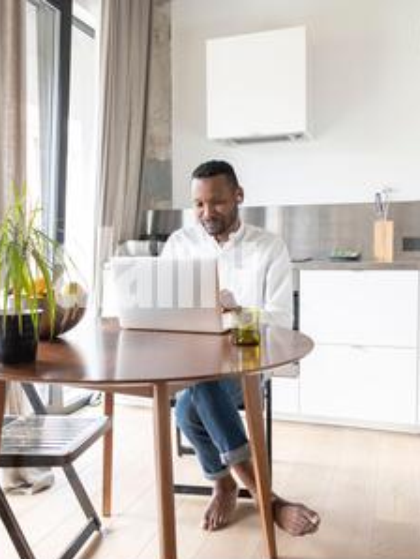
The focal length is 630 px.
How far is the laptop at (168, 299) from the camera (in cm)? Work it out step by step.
Opposite edges: (112, 293), (219, 293)
Real size ≈ 29.3 cm
Size in pixels = 219 − 112 = 107 px
Distance from the camera = focal length × real size ÷ size in pixels = 630 × 29.3 ÷ 107 = 172.5 cm
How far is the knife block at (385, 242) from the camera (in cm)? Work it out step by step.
Opposite edges: (383, 217), (383, 263)
Real size ≈ 25.0 cm
Size in pixels = 263 − 217 = 46 px
Distance from the camera = focal length × real size ÷ size in pixels = 630 × 25.0 ÷ 46 = 342.4 cm
